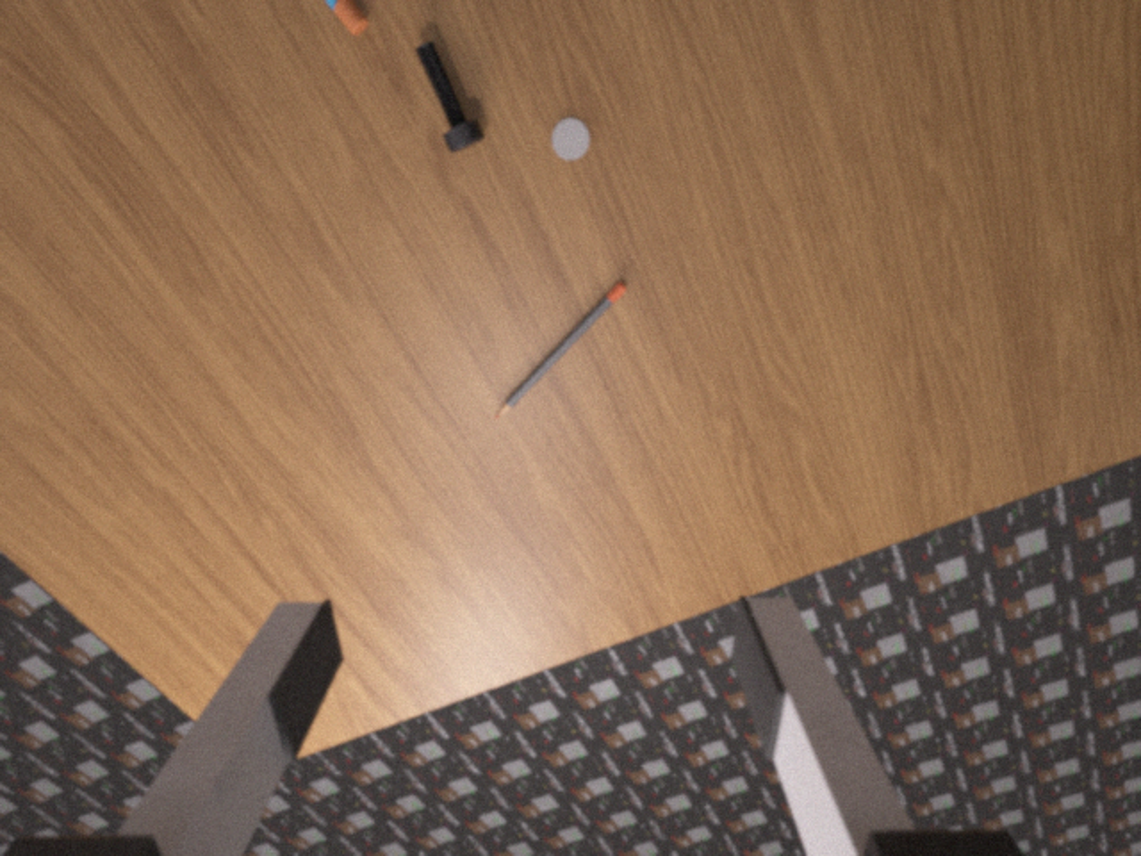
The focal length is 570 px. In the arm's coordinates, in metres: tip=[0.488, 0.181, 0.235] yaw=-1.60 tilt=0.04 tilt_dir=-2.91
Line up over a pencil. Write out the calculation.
Pencil: pixel (564, 346)
Spot straight below the gripper: (553, 335)
Gap right in the picture ≈ 0.007 m
Gap up in the picture ≈ -0.006 m
Picture right, in the arm's axes = (cos(yaw), sin(yaw)) = (cos(-1.60), sin(-1.60)) = (-0.029, -1.000)
Picture up, in the arm's axes = (-sin(yaw), cos(yaw)) = (1.000, -0.029)
Move = gap right * picture right + gap up * picture up = 0.007 * (-0.029, -1.000) + (-0.006) * (1.000, -0.029) = (-0.006, -0.007) m
Goal = tip + move = (0.488, 0.181) + (-0.006, -0.007) = (0.482, 0.174) m
Length of the move = sqrt((-0.006)^2 + (-0.007)^2) = 0.009 m
Lined up to begin with (within 0.02 m)? 0.009 < 0.02, so yes
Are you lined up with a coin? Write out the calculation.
Coin: pixel (571, 139)
Spot straight below the gripper: (553, 335)
Gap right in the picture ≈ 0.014 m
Gap up in the picture ≈ 0.119 m
Picture right, in the arm's axes = (cos(yaw), sin(yaw)) = (cos(-1.60), sin(-1.60)) = (-0.029, -1.000)
Picture up, in the arm's axes = (-sin(yaw), cos(yaw)) = (1.000, -0.029)
Move = gap right * picture right + gap up * picture up = 0.014 * (-0.029, -1.000) + 0.119 * (1.000, -0.029) = (0.119, -0.017) m
Goal = tip + move = (0.488, 0.181) + (0.119, -0.017) = (0.607, 0.164) m
Length of the move = sqrt(0.119^2 + (-0.017)^2) = 0.120 m
Lined up (within 0.02 m)? 0.120 >= 0.02, so no
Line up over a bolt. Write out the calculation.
Bolt: pixel (448, 102)
Spot straight below the gripper: (553, 335)
Gap right in the picture ≈ -0.055 m
Gap up in the picture ≈ 0.138 m
Picture right, in the arm's axes = (cos(yaw), sin(yaw)) = (cos(-1.60), sin(-1.60)) = (-0.029, -1.000)
Picture up, in the arm's axes = (-sin(yaw), cos(yaw)) = (1.000, -0.029)
Move = gap right * picture right + gap up * picture up = -0.055 * (-0.029, -1.000) + 0.138 * (1.000, -0.029) = (0.140, 0.051) m
Goal = tip + move = (0.488, 0.181) + (0.140, 0.051) = (0.628, 0.232) m
Length of the move = sqrt(0.140^2 + 0.051^2) = 0.149 m
Lined up to begin with (within 0.02 m)? 0.149 >= 0.02, so no
